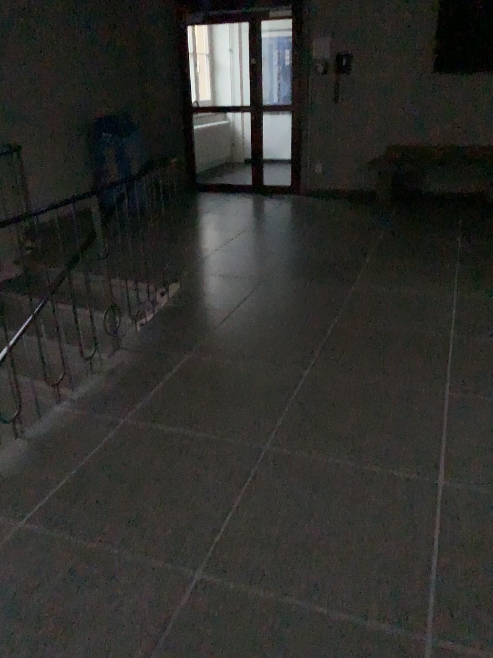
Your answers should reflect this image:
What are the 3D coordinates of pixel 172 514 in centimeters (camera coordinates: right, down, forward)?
(-26, 68, 194)

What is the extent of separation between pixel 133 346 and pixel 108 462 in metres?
1.06

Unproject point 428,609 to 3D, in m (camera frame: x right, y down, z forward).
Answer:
(0.52, 0.82, 1.55)

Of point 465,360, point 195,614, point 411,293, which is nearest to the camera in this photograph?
point 195,614

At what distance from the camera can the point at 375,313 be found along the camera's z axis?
3.54m

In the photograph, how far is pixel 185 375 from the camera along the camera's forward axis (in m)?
2.86

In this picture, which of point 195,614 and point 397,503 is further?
point 397,503

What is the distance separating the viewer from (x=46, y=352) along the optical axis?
12.3 feet

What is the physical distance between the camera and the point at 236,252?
488 cm

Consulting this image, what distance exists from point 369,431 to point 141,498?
997 mm

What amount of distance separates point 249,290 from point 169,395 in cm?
148

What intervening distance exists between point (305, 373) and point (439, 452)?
839 millimetres

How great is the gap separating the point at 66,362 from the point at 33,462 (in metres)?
1.45

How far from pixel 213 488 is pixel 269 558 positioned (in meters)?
0.39

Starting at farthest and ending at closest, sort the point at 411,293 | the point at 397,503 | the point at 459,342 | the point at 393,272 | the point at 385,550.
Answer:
the point at 393,272
the point at 411,293
the point at 459,342
the point at 397,503
the point at 385,550

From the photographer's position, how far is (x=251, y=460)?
2.20 metres

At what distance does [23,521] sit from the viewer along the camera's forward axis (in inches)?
76.2

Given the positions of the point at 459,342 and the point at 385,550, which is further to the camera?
the point at 459,342

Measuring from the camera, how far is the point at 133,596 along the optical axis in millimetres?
1635

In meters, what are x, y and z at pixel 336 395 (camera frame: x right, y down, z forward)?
(0.44, 0.36, 2.64)

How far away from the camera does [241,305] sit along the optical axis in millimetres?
3711

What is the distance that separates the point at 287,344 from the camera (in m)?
3.16
